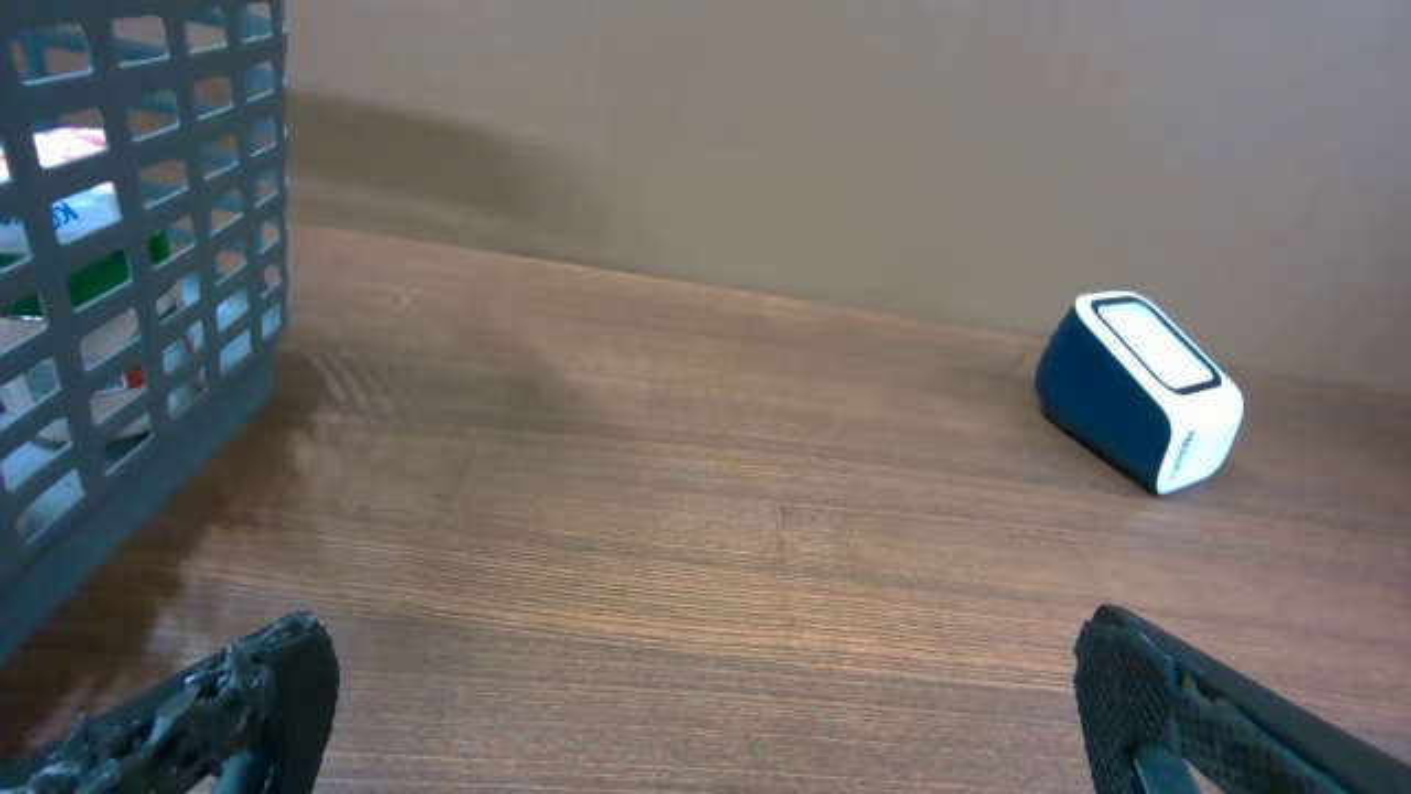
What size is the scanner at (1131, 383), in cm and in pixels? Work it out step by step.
True size ~ 13.3 cm
Edge pixels: (1056, 331), (1229, 452)
Size in the image = sqrt((1229 - 1056)**2 + (452 - 331)**2) = 211 px
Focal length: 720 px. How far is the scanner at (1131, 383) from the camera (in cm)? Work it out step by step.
Depth = focal length * true size / size in the image = 720 * 13.3 / 211 = 45.4 cm
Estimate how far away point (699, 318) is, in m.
0.557
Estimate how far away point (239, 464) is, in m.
0.339
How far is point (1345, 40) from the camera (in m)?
0.512
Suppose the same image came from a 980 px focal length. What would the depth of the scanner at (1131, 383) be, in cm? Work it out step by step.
Depth = focal length * true size / size in the image = 980 * 13.3 / 211 = 61.8 cm
